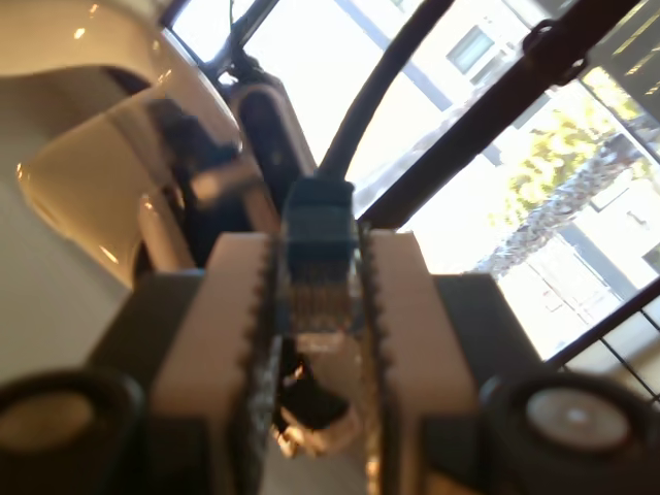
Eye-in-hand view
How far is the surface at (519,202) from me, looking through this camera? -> roughly 3.28 m
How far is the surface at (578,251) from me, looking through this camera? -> roughly 3.11 m
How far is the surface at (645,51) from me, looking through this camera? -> roughly 2.93 m
